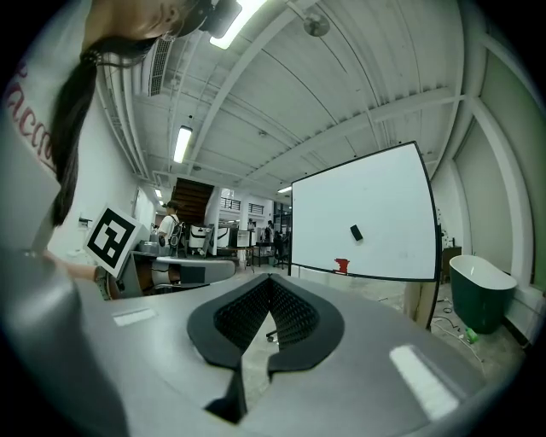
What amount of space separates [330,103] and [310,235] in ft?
5.851

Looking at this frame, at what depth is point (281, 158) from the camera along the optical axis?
269.8 cm

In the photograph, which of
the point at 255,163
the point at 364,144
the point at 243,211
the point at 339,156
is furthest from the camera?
the point at 243,211

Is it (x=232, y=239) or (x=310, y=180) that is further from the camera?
(x=232, y=239)

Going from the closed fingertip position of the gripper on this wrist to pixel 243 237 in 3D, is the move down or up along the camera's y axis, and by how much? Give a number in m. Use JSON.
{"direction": "down", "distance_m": 0.546}

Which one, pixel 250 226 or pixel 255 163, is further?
pixel 250 226

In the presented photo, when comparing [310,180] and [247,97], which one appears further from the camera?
[247,97]

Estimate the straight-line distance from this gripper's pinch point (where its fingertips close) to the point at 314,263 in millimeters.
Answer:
1055

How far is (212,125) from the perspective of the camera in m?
1.838

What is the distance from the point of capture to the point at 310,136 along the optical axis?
6.809ft

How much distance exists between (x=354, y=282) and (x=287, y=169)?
307.0 cm

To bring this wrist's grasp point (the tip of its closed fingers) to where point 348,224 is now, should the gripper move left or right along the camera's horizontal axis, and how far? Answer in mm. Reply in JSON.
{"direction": "right", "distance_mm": 550}

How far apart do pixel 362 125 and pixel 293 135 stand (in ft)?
3.730

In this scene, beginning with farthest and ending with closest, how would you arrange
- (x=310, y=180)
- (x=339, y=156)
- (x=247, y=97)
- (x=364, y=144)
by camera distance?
1. (x=339, y=156)
2. (x=364, y=144)
3. (x=247, y=97)
4. (x=310, y=180)

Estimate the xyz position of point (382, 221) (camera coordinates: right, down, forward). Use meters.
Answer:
(0.691, 0.037, 0.677)

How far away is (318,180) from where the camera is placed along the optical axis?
3.665 feet

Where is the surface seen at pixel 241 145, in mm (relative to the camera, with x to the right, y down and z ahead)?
(-653, -1441, 2420)

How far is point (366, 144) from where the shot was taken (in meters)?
1.994

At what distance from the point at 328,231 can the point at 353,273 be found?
0.369m

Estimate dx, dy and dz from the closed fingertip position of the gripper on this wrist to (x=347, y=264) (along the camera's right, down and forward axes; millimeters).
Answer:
(535, 294, 712)

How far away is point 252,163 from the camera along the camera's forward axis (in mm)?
3107

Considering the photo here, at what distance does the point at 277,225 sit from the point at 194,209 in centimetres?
332.9

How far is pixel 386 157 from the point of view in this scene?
0.670m

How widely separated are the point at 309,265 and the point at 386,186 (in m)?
0.854

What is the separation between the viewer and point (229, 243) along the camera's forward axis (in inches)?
151.99

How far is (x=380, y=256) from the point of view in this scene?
2.150ft

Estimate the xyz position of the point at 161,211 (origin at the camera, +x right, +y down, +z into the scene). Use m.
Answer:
(-5.051, -0.200, 4.749)
